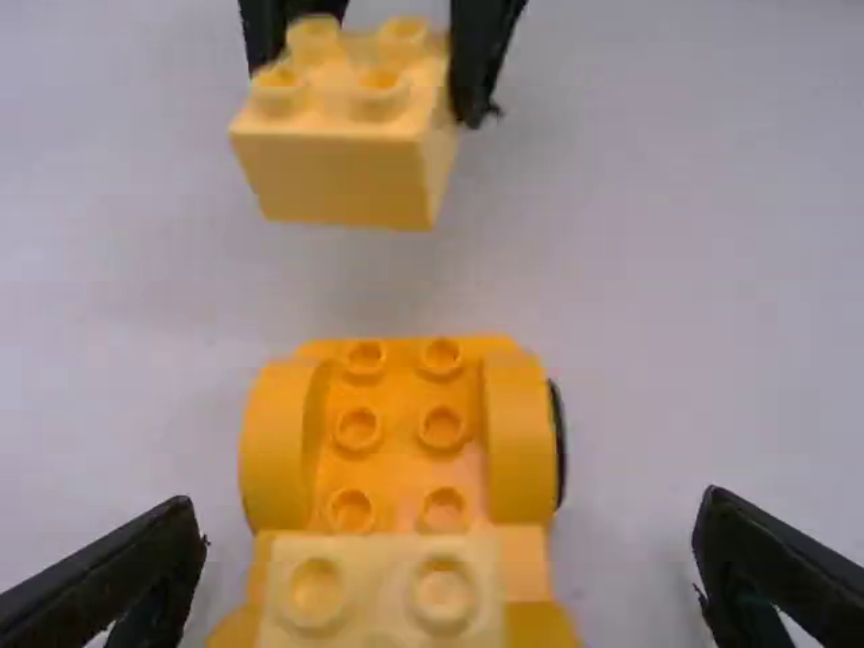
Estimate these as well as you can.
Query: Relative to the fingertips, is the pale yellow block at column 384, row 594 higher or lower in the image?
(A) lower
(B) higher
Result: (A)
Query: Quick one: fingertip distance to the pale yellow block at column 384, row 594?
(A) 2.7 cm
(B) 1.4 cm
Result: (A)
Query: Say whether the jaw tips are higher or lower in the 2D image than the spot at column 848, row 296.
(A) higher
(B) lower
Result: (B)
